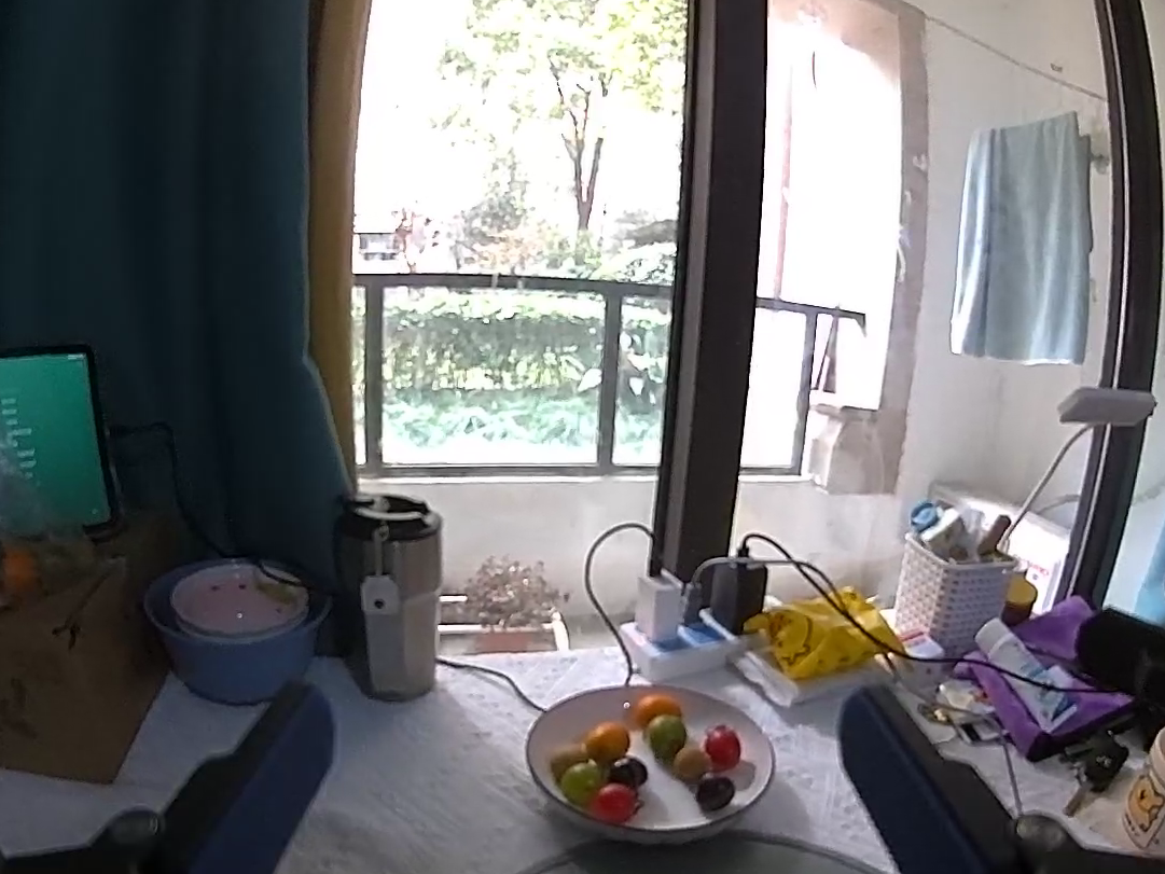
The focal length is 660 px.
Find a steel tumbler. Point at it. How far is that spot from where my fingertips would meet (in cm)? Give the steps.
Where the fingertips would meet: at (579, 684), depth ≈ 13.1 cm
Steel tumbler: at (389, 609), depth ≈ 49.0 cm
Ahead = object depth - fingertip depth = 49.0 - 13.1 = 35.9 cm
Right of the fingertips ≈ -14.6 cm
Down from the fingertips ≈ 4.0 cm
Distance = √(ahead² + right² + down²) = √(35.9² + (-14.6)² + 4.0²) = 39.0 cm
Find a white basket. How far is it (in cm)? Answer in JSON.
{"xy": [953, 587], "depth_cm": 57.0}
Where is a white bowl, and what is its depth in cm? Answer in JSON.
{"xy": [739, 805], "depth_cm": 41.3}
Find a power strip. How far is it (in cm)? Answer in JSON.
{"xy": [683, 641], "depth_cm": 61.2}
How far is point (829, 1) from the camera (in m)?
1.63
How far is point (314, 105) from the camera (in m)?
0.39
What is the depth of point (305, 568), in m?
0.55
